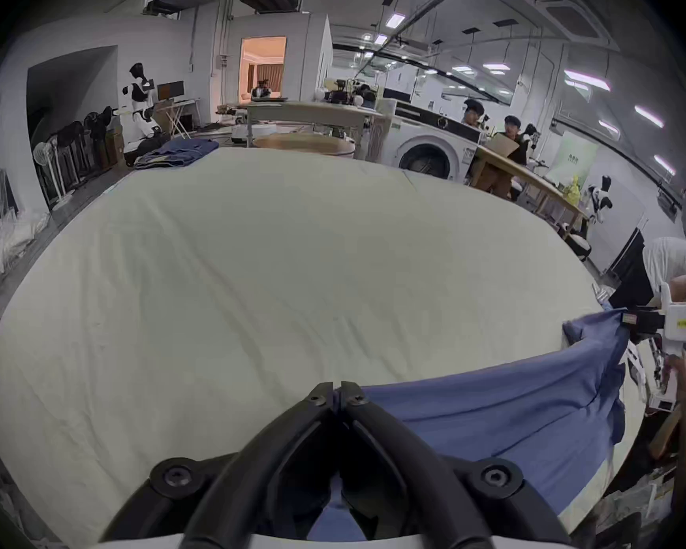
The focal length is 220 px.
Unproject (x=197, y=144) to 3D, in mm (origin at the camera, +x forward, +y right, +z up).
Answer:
(633, -533, 493)

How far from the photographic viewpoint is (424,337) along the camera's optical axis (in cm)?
26.0

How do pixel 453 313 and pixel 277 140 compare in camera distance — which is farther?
pixel 277 140

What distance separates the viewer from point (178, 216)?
34.6 centimetres

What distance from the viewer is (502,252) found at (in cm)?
48.3

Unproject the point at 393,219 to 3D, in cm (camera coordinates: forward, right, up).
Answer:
(46.9, 11.0, 11.9)

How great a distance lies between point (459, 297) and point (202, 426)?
1.226ft

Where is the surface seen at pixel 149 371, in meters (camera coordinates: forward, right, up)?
(0.160, -0.199, -0.098)

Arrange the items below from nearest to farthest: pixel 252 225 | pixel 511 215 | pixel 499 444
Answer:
1. pixel 499 444
2. pixel 252 225
3. pixel 511 215

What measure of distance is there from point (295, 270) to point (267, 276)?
0.04 meters

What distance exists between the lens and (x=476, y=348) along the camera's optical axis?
0.26m

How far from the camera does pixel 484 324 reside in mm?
293

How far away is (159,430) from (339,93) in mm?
2812

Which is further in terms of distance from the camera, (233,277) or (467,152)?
(467,152)

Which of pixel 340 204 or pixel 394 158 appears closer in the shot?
pixel 340 204

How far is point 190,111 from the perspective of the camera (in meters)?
3.29

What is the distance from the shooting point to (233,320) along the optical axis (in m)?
0.23

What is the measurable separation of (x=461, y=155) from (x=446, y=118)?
0.870ft

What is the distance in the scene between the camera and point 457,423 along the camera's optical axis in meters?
0.15

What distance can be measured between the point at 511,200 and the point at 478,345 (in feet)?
15.26

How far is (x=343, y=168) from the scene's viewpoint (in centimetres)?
68.6

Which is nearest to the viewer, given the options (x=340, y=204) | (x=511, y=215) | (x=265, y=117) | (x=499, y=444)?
(x=499, y=444)

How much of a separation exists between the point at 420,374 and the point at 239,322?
20.8cm
